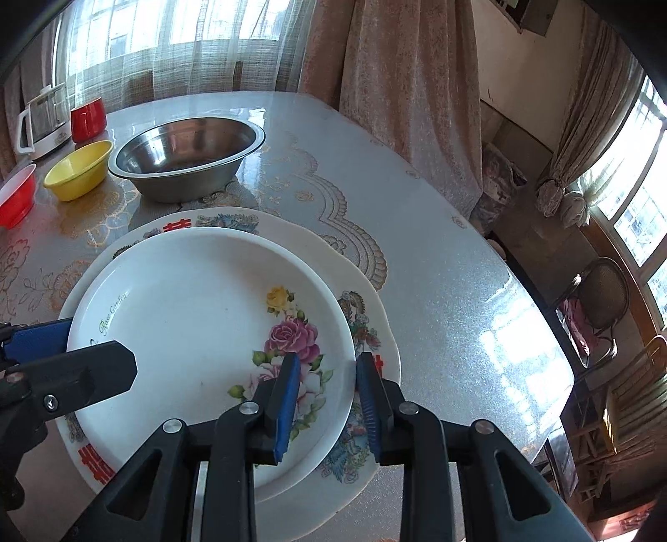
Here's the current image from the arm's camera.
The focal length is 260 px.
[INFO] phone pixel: Not in this picture
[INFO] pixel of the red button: Not in view
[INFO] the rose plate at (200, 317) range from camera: 0.14 m
